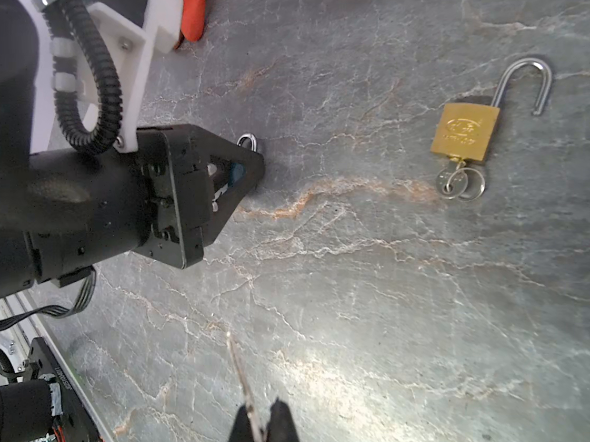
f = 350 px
[request] Find the real distance, not the image one, between the thin key located at x=239, y=372 and the point at x=155, y=152. Measure in centimeters. Tell me briefly.
[reply] Around 15.5 cm, point to point.
[request] Which sits in front relative to the camera, the point at x=288, y=403 or the point at x=577, y=405? Answer in a sentence.
[reply] I'd say the point at x=577, y=405.
[request] What is the depth separation between the thin key located at x=239, y=372 and the point at x=218, y=247, the farther of the two, in centimeters? Answer in a sentence.
[reply] The point at x=218, y=247 is farther by 3.8 cm.
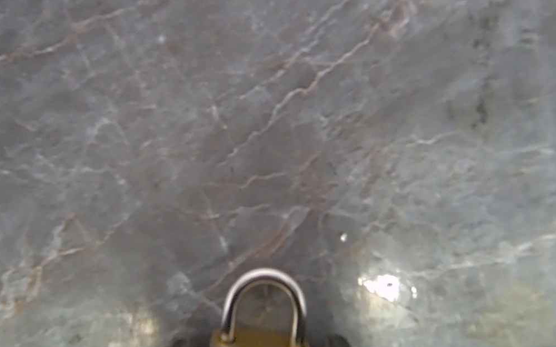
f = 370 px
[request] Find the real distance, not the image one, between the point at x=457, y=65 and the point at x=247, y=85. Measure in centimeters. Tell me briefly.
[reply] Around 5.0 cm, point to point.
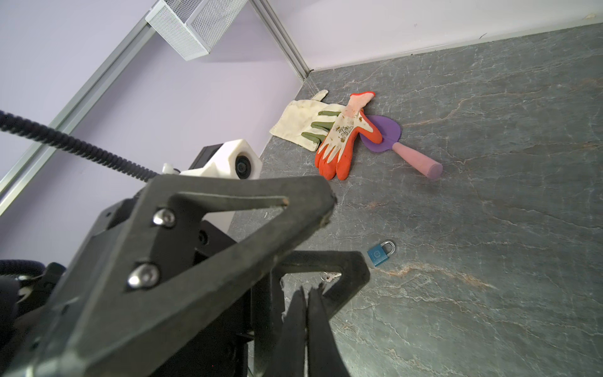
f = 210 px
[request] Find the real distance, not the image one, between the blue padlock located at x=380, y=253 and the point at x=316, y=285. Measure in centimeters. Tell me briefly.
[reply] Around 12.6 cm, point to point.
